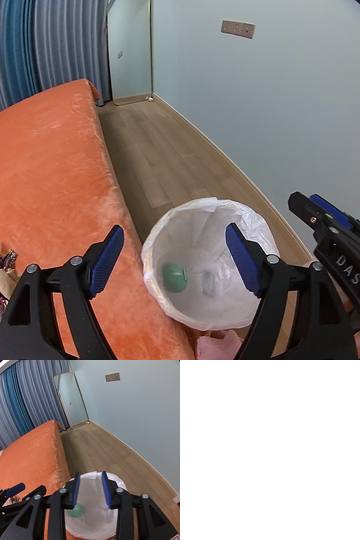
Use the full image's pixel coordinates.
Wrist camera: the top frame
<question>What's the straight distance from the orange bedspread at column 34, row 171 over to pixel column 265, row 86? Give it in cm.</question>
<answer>103</answer>
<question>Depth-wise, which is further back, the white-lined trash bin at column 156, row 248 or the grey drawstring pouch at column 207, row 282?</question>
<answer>grey drawstring pouch</answer>
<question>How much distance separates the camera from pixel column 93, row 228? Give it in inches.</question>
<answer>12</answer>
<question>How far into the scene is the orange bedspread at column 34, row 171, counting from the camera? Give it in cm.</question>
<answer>37</answer>
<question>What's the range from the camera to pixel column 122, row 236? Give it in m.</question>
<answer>0.11</answer>
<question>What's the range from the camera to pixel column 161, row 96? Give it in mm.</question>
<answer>1721</answer>
